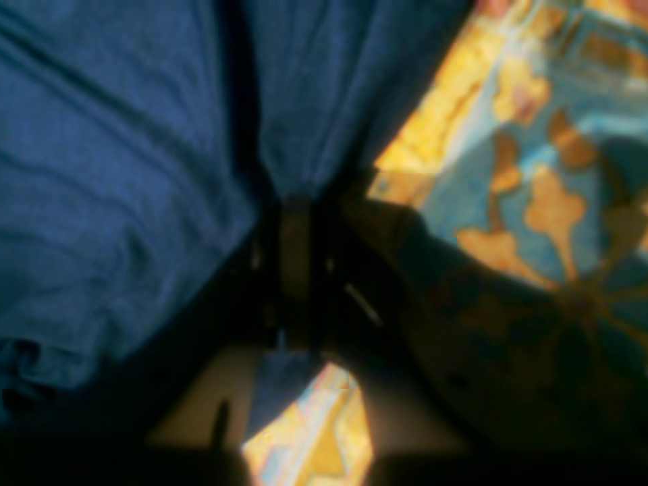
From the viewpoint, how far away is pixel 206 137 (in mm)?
119

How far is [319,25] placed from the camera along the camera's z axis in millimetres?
101

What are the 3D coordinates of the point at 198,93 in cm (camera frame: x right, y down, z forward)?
(-4.0, -4.8, 11.7)

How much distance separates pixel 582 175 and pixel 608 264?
22 millimetres

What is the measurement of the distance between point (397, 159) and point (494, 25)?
4.0 cm

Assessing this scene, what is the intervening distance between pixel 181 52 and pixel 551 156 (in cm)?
11.2

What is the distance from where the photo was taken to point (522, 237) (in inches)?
3.86

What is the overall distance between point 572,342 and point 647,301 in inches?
0.73

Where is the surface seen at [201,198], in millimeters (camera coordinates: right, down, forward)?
(-42, -15, 123)

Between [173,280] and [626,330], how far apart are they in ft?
0.439

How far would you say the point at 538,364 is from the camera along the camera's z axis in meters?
0.099

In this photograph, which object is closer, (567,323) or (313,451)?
(567,323)

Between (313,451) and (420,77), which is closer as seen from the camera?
(420,77)

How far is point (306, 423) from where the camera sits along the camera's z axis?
128mm

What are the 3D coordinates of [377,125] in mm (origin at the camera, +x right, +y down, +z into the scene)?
(14, -31, 98)

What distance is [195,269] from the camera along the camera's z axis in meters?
0.127

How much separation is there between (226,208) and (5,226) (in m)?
0.121

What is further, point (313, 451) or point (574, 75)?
point (313, 451)

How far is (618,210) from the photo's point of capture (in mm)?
90

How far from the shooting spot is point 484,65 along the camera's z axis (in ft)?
0.314

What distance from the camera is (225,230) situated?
0.121 m
